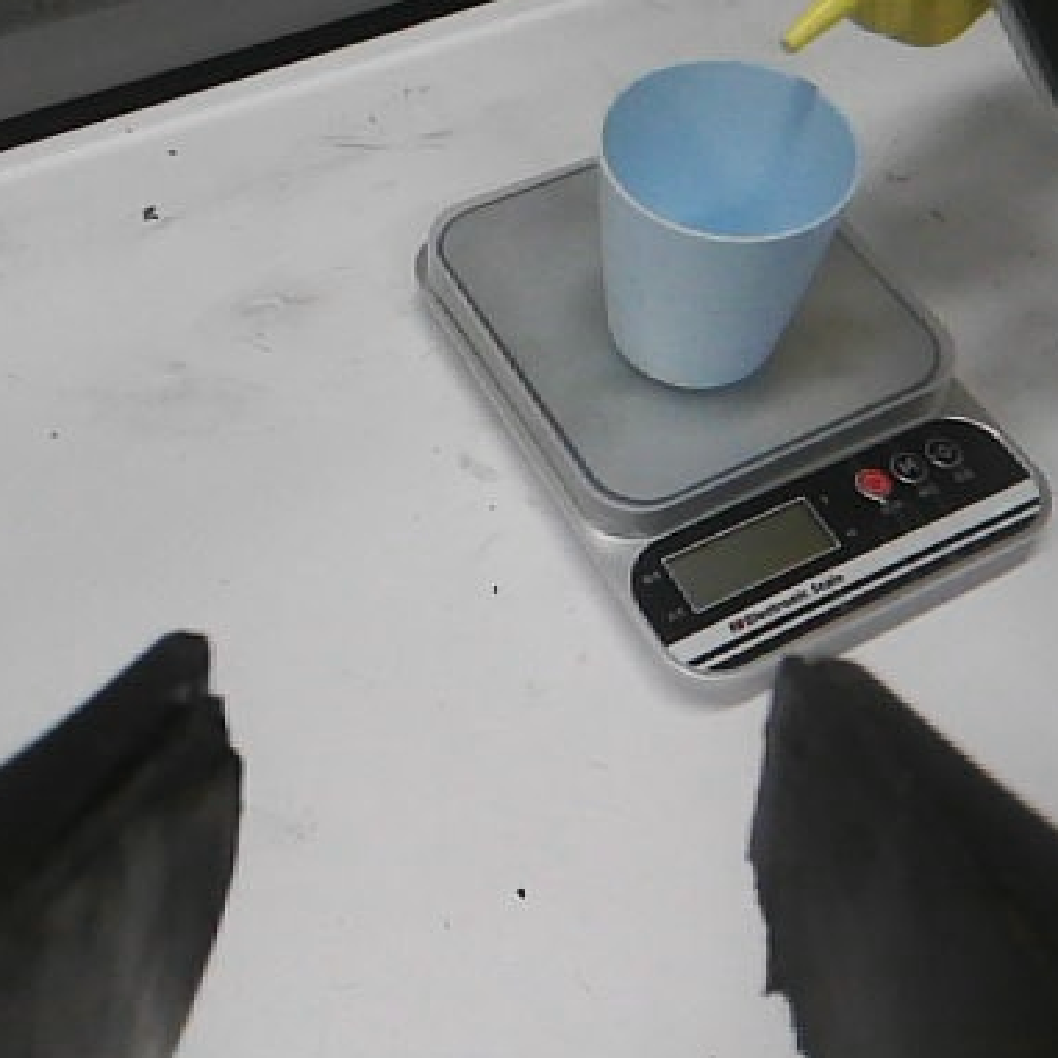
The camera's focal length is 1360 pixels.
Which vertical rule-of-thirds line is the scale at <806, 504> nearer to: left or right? right
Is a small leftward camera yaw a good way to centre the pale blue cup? no
